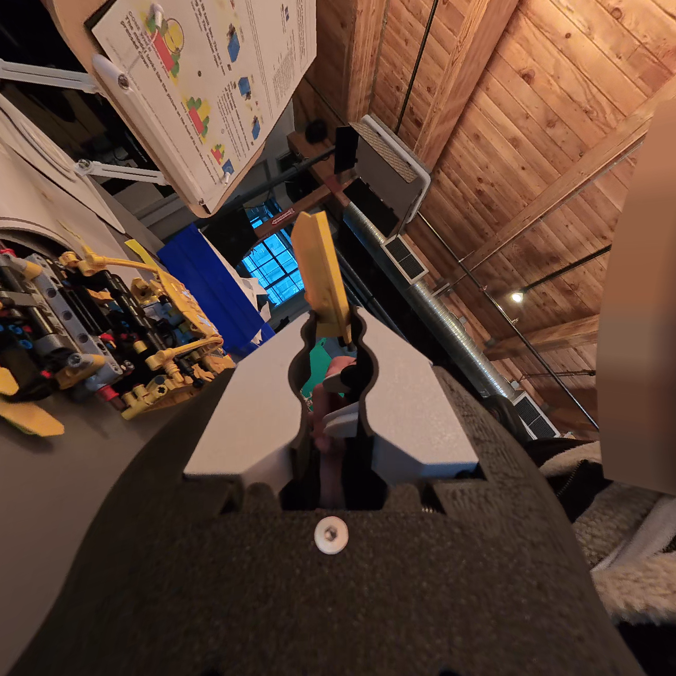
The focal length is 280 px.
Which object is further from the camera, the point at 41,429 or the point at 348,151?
the point at 348,151

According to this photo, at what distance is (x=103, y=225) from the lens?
1.320ft

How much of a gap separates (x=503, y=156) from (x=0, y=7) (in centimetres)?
330.4

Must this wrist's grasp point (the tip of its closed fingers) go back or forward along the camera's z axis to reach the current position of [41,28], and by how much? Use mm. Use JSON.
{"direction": "forward", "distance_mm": 1098}

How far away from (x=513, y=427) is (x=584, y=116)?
2.913 m

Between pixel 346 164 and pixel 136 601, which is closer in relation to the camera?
pixel 136 601

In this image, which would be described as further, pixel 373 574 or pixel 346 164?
pixel 346 164

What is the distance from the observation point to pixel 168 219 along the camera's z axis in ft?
14.534

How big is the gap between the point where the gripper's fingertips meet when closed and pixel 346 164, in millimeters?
970

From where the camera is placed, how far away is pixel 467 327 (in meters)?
4.470

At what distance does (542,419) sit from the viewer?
3574 mm

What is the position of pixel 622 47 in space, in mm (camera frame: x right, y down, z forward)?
(1701, -1737, 1697)

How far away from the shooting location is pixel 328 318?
144mm

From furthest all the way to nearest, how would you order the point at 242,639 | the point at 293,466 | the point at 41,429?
the point at 41,429 > the point at 293,466 > the point at 242,639

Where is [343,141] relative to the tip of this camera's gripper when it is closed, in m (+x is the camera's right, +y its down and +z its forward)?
(0.015, -0.574, 0.698)

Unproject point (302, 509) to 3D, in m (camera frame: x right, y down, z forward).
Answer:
(-0.032, 0.152, 0.251)

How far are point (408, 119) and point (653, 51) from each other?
2156 mm

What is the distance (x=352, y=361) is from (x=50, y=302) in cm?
23.2

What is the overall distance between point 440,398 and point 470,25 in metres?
2.985

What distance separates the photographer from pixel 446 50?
8.279ft

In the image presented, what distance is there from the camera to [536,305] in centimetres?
335.2

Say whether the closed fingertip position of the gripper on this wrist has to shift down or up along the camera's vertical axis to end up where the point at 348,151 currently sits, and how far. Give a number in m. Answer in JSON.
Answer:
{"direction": "up", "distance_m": 0.572}

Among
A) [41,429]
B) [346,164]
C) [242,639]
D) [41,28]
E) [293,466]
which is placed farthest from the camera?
[41,28]

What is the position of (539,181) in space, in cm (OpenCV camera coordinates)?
(178.9, -138.4, 251.3)

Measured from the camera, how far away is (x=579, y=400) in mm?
3654

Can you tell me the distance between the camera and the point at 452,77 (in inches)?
88.54

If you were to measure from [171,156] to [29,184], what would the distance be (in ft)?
0.742
